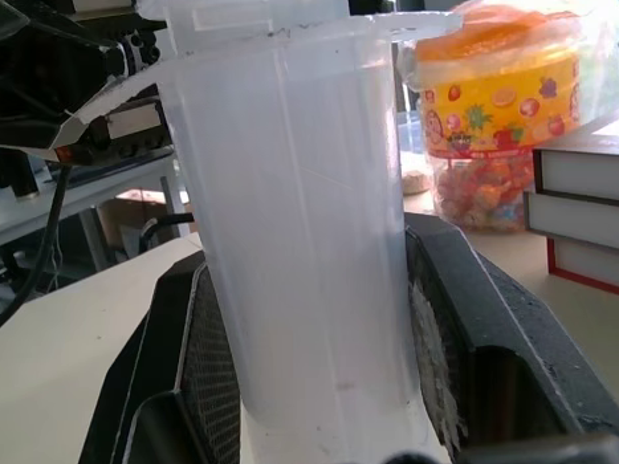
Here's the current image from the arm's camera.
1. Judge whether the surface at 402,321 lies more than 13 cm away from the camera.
Nope.
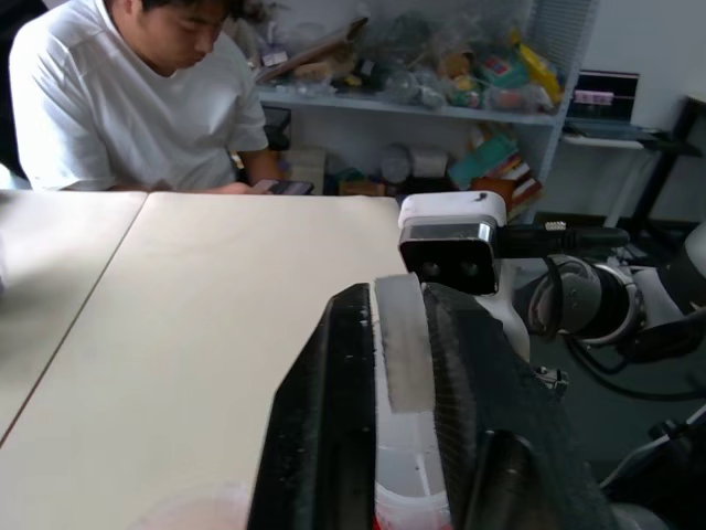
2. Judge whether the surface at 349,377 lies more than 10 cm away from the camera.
Nope.
